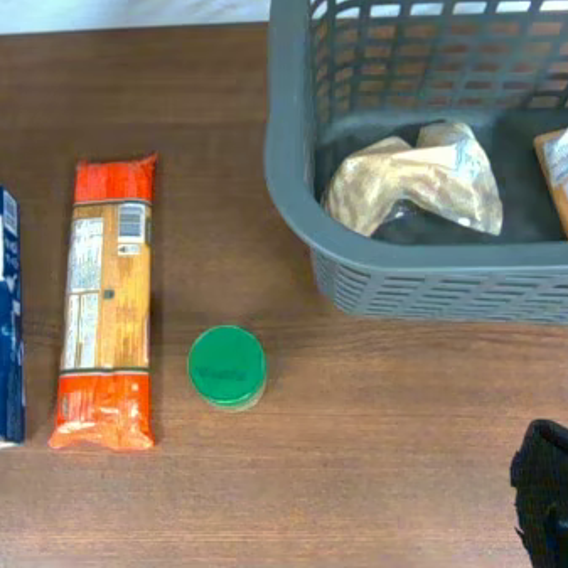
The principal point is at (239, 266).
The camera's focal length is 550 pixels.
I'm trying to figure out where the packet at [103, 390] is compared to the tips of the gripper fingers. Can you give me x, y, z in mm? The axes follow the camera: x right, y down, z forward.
(-124, 82, 417)
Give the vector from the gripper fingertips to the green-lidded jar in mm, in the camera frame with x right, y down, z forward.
(-8, 44, 366)
